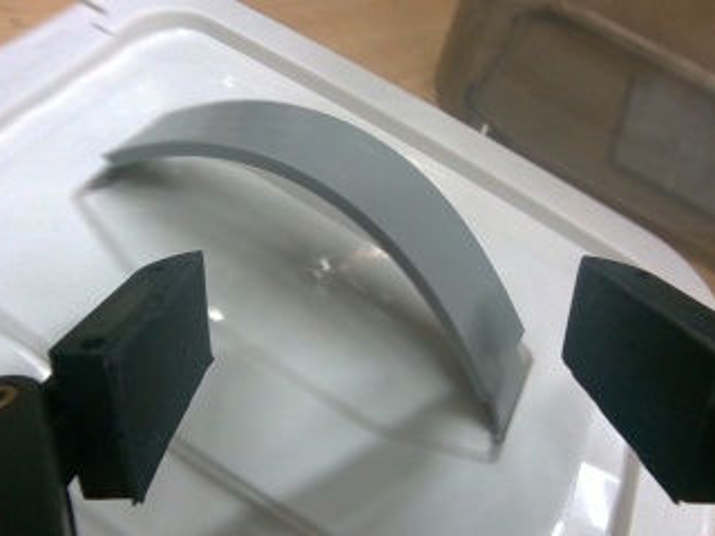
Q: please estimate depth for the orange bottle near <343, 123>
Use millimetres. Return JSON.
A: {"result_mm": null}
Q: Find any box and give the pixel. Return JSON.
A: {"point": [642, 101]}
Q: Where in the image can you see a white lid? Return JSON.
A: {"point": [5, 168]}
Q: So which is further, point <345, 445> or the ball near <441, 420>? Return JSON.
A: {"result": null}
